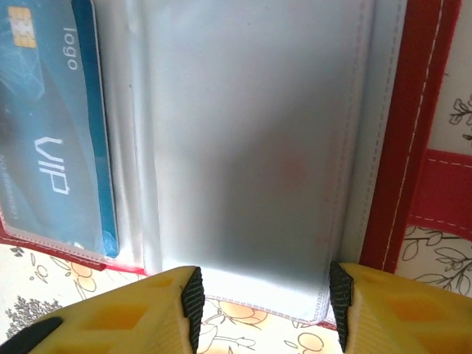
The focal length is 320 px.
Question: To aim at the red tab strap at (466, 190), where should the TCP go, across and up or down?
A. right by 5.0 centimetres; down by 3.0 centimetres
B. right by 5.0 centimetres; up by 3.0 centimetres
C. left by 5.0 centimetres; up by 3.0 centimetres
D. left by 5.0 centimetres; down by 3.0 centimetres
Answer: B. right by 5.0 centimetres; up by 3.0 centimetres

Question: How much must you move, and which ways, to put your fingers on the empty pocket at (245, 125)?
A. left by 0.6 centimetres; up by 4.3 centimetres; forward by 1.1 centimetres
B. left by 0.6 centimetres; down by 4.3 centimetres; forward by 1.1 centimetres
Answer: A. left by 0.6 centimetres; up by 4.3 centimetres; forward by 1.1 centimetres

